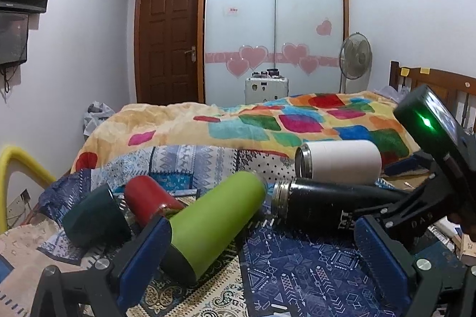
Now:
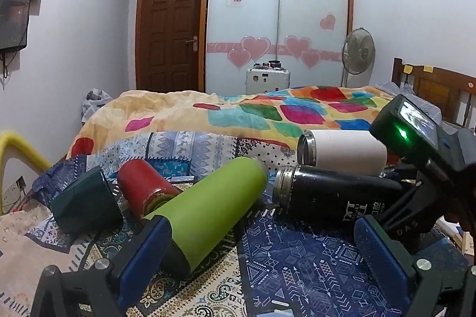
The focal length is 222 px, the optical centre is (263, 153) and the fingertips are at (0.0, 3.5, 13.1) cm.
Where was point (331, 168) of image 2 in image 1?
[326, 179]
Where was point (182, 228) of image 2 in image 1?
[187, 240]
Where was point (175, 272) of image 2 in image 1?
[182, 280]
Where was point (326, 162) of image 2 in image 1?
[321, 174]
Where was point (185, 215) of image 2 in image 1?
[189, 228]
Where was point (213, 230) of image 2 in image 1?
[216, 242]
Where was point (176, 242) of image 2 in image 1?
[182, 252]
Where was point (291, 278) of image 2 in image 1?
[289, 283]
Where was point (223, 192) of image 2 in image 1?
[224, 205]
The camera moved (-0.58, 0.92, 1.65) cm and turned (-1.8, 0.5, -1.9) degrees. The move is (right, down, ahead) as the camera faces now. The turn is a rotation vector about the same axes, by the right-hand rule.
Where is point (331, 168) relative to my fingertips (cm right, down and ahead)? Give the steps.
In image 1: (326, 179)
Lens distortion: small
With the camera's turn undone = (326, 179) rotated by (1.8, -0.5, 1.9) degrees = (323, 174)
Parallax in x = 323 - 331 = -8 px, too small to triangulate
Depth ≈ 30.7 cm
Right of the camera ≈ 9.7 cm
Down from the camera ≈ 2.1 cm
Offset = (right, down, depth) - fingertips = (9.7, 2.1, 30.7) - (0.0, 3.5, 13.1) = (9.7, -1.4, 17.6) cm
Is that point where the fingertips would close? no
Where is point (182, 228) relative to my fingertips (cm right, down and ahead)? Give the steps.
In image 1: (187, 240)
Lens distortion: too large to triangulate
Depth ≈ 16.3 cm
Right of the camera ≈ -6.5 cm
Down from the camera ≈ 6.0 cm
Offset = (right, down, depth) - fingertips = (-6.5, 6.0, 16.3) - (0.0, 3.5, 13.1) = (-6.5, 2.5, 3.2) cm
Is that point where the fingertips would close? no
